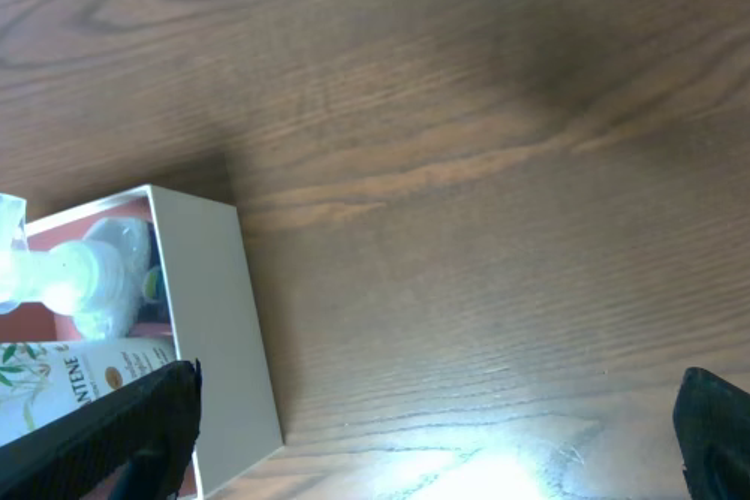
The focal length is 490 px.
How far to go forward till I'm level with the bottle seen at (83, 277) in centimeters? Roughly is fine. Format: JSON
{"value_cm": 15}
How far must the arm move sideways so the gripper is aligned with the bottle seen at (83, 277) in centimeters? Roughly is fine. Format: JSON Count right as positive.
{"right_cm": -19}
